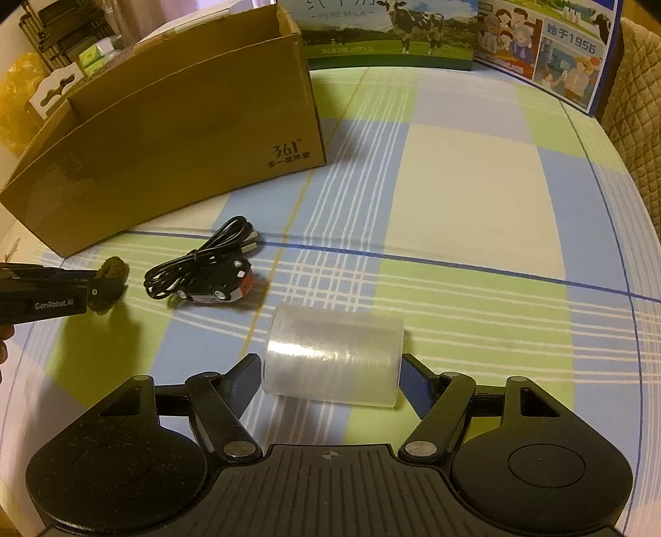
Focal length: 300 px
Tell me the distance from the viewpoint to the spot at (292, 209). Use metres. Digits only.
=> 0.246
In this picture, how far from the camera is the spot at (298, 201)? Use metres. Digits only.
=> 0.249
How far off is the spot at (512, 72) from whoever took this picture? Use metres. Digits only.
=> 0.329
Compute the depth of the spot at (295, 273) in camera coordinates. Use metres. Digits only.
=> 0.218
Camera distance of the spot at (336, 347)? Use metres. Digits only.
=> 0.140
